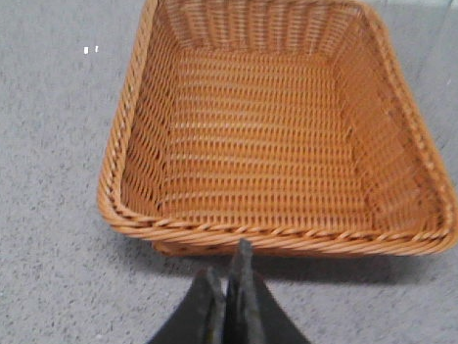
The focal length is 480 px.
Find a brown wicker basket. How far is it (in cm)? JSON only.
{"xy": [269, 128], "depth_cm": 44.9}
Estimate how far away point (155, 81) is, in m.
0.444
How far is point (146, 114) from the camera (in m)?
0.404
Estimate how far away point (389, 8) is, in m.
0.679
